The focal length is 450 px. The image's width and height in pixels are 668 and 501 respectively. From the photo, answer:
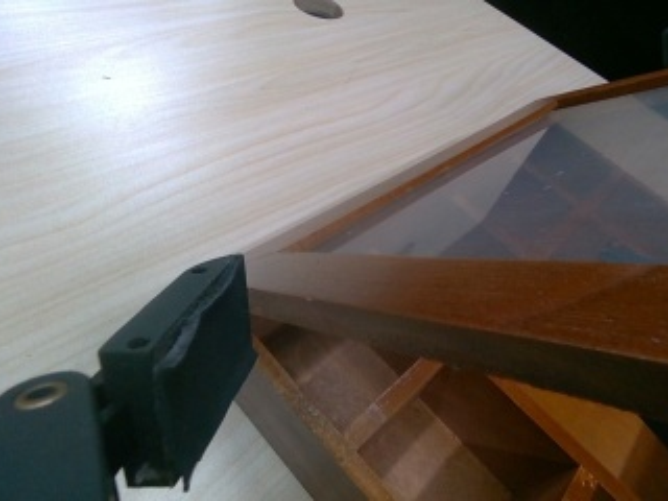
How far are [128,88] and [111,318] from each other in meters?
0.170

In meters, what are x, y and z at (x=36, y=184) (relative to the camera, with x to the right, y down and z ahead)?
(-0.150, -0.033, 0.242)

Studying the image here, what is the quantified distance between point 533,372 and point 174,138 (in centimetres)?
26.5

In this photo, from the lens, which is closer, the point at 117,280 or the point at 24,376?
the point at 24,376

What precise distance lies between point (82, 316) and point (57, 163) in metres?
0.098

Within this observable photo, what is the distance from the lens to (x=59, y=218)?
232mm

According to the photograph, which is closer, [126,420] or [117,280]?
[126,420]

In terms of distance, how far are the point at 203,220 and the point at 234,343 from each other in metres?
0.170

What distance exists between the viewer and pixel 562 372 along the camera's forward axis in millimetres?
62

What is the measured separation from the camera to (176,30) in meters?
0.359

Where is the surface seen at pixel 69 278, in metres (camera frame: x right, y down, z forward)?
(-0.118, 0.013, 0.213)

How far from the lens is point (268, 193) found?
27.1 centimetres

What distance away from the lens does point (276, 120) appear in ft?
1.037

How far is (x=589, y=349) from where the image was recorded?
0.058m

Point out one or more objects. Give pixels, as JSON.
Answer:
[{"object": "pane", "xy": [643, 188]}]

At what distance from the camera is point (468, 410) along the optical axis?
193 mm

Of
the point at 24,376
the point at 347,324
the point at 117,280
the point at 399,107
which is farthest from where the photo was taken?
the point at 399,107

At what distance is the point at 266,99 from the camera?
1.076ft
